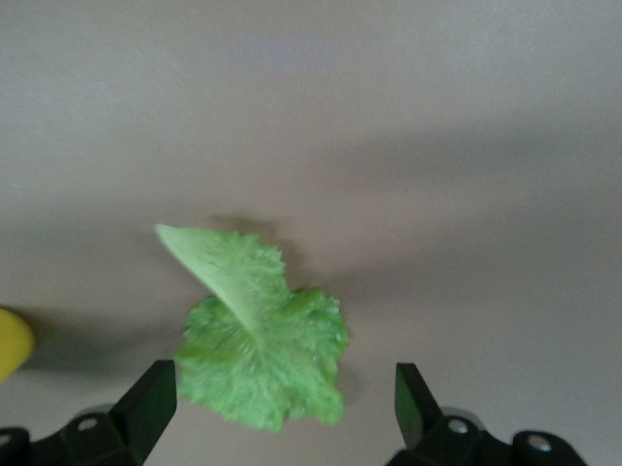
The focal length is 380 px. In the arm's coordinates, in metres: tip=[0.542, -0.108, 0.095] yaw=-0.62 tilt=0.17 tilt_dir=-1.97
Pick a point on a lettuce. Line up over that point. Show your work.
Lettuce: at (257, 335)
Where the gripper would land: (290, 296)
Error right in the image ≈ -0.021 m
Error up in the image ≈ -0.019 m
Image right, in the arm's axes = (cos(yaw), sin(yaw)) = (cos(-0.62), sin(-0.62)) = (0.814, -0.581)
Image up, in the arm's axes = (-sin(yaw), cos(yaw)) = (0.581, 0.814)
Move = error right · image right + error up · image up = -0.021 · (0.814, -0.581) + (-0.019) · (0.581, 0.814) = (-0.028, -0.003) m
Goal = tip + move = (0.542, -0.108) + (-0.028, -0.003) = (0.514, -0.111) m
Length of the move = √((-0.028)² + (-0.003)²) = 0.028 m
Lined up before moving (within 0.02 m)? 0.028 ≥ 0.02, so no
